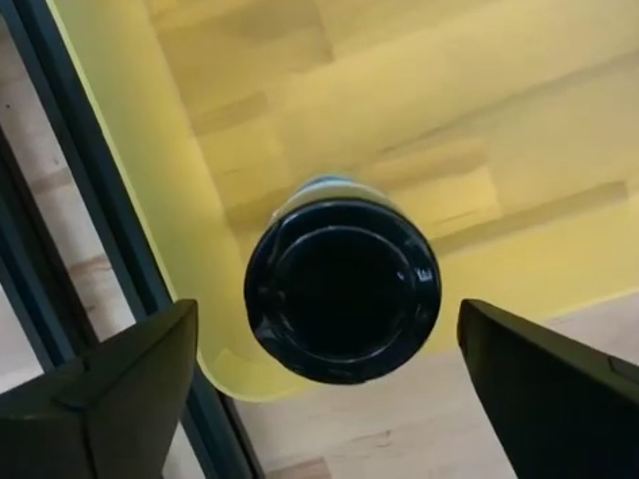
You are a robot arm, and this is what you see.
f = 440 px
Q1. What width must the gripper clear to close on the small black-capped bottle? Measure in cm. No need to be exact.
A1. Around 4 cm.

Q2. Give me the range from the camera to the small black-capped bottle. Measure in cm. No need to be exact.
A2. Around 9 cm.

